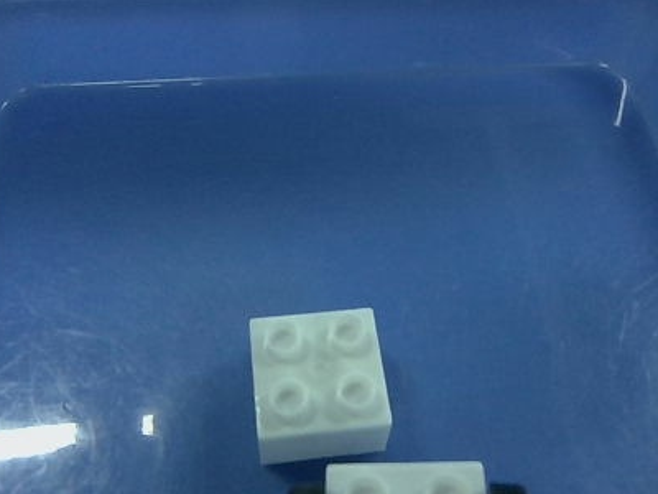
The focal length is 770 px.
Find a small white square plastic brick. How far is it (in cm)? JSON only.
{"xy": [323, 405], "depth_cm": 18.2}
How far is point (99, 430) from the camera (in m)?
0.20
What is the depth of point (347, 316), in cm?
19.5
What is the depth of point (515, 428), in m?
0.20
